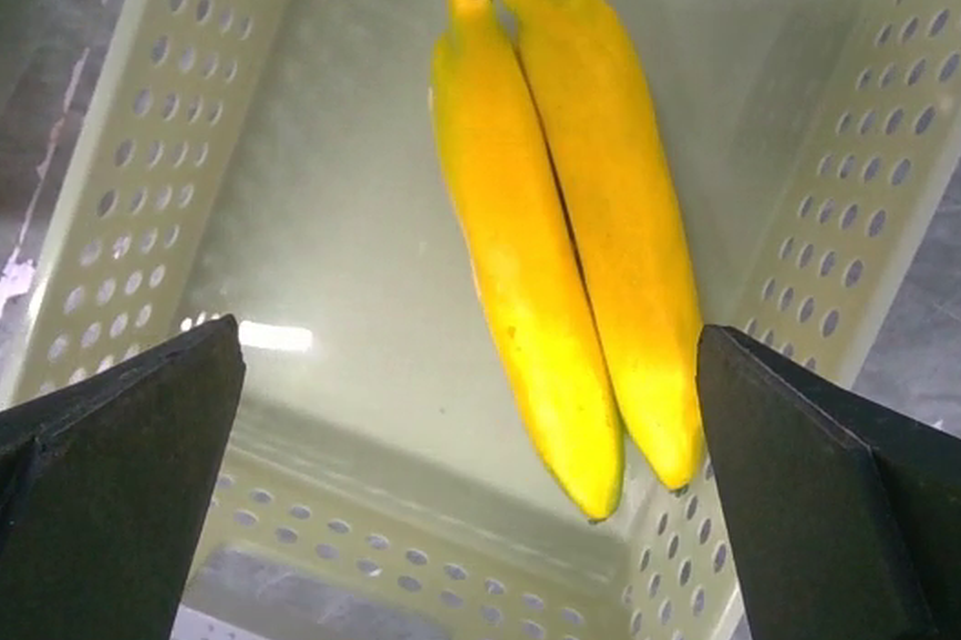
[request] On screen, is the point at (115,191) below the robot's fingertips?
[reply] no
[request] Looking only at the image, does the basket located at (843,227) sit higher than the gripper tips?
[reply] yes
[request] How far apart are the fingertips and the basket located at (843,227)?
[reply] 13.6 cm
